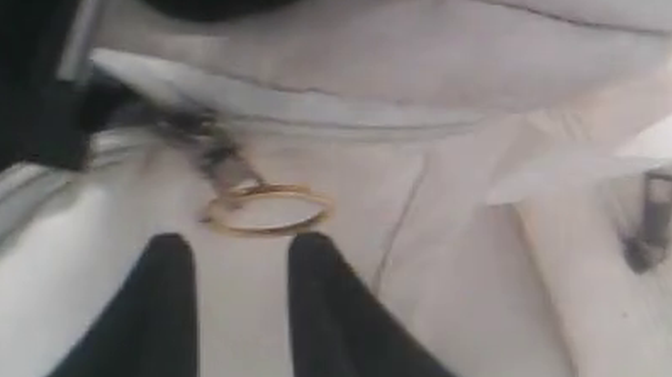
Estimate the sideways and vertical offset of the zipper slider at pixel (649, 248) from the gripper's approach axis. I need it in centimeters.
right 14.4, down 8.1
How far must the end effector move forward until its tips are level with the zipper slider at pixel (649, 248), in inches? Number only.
5.8
